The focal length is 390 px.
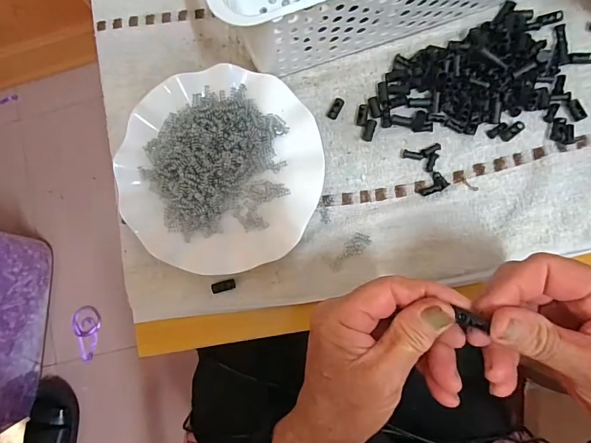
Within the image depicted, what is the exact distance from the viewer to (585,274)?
0.223 meters

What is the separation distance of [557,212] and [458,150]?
9.4 centimetres

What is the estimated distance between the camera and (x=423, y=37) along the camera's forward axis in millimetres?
359

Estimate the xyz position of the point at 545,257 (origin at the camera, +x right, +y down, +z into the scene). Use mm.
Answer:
(140, 20, 234)

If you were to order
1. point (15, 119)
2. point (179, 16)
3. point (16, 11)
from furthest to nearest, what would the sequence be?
point (15, 119)
point (16, 11)
point (179, 16)

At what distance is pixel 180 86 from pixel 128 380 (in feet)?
2.425

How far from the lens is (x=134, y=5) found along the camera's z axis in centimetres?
38.3

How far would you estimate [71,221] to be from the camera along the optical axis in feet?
2.835

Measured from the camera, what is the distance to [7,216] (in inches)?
32.83

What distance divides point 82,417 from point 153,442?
6.49 inches

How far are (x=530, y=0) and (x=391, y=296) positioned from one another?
30.0cm

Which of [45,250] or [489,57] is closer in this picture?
[489,57]

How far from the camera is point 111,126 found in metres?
0.376

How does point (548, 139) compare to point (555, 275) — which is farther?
point (548, 139)

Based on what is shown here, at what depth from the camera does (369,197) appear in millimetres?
356

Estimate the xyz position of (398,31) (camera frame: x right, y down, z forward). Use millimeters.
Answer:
(87, -163, 344)

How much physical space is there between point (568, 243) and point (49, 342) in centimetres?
94.5

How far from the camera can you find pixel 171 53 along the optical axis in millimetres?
380

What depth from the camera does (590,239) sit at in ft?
1.112

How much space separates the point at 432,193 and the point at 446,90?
9.0cm

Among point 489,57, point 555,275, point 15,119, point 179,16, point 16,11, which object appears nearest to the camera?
point 555,275

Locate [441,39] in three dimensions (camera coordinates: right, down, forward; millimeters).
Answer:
(129, -163, 362)

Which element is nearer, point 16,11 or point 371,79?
point 371,79
